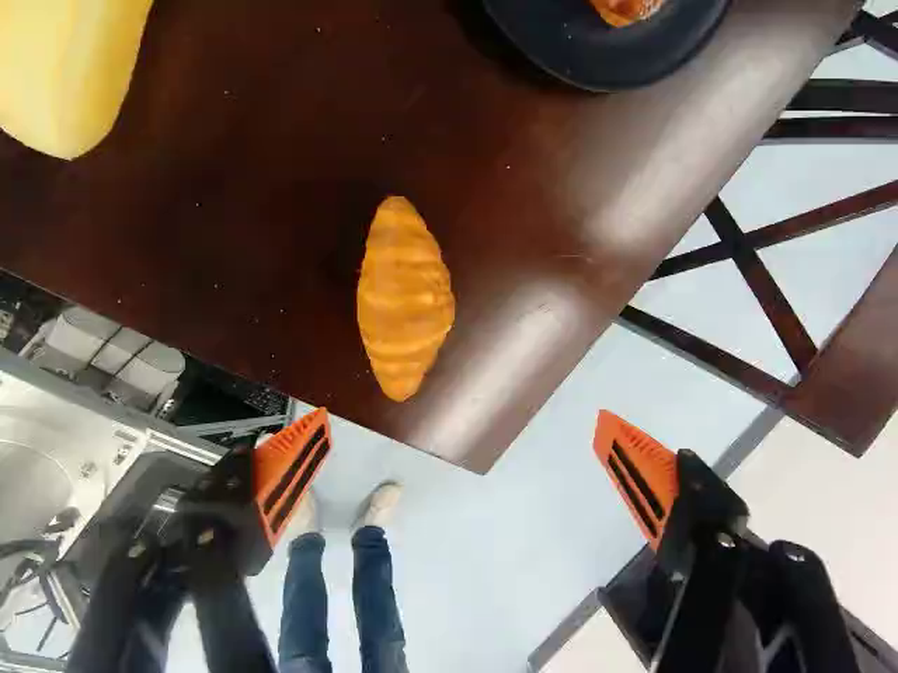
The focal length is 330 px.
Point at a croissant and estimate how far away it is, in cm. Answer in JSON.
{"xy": [406, 299], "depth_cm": 21.1}
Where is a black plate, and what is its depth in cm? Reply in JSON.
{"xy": [570, 53], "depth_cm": 21.8}
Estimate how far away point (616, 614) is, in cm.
216.3
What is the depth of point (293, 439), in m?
0.145
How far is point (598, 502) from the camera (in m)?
1.855
